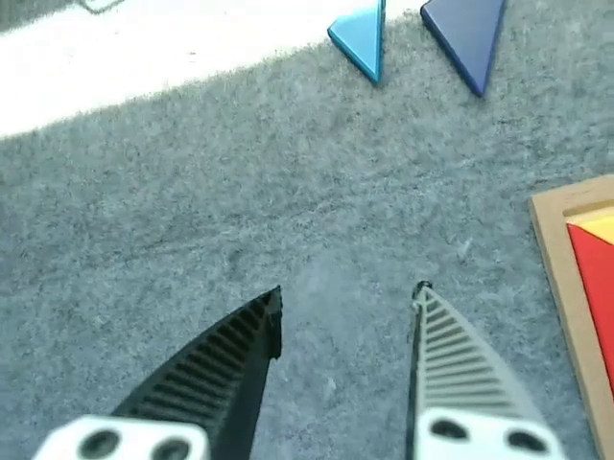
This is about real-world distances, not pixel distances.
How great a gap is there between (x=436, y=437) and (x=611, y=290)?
0.485 feet

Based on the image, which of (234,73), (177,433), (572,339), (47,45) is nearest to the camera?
(177,433)

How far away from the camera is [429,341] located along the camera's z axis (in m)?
0.100

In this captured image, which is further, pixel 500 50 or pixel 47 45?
pixel 47 45

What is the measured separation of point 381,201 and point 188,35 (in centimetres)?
13.2

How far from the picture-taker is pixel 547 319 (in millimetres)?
192

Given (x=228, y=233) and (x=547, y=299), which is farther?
(x=228, y=233)

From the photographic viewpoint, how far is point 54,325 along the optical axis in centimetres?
25.8

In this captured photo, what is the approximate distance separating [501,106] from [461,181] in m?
0.036

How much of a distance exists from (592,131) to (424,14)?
89 millimetres

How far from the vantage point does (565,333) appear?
0.190m

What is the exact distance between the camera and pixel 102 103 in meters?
0.239

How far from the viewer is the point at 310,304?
21.7cm

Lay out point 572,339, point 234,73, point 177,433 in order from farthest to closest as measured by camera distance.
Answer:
point 234,73 > point 572,339 > point 177,433

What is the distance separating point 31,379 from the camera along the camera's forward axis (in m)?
0.266

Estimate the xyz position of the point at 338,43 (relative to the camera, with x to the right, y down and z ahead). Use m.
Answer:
(0.015, -0.089, 0.205)

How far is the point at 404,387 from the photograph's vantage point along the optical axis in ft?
0.686

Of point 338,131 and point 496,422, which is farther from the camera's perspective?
point 338,131

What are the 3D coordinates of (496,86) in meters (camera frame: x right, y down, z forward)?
(0.084, -0.064, 0.192)

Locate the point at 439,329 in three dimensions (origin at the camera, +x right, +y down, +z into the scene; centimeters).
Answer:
(3.2, 2.3, 10.4)

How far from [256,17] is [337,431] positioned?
0.211 m

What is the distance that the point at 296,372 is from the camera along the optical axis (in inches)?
8.71

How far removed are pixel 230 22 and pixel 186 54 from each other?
0.028 metres
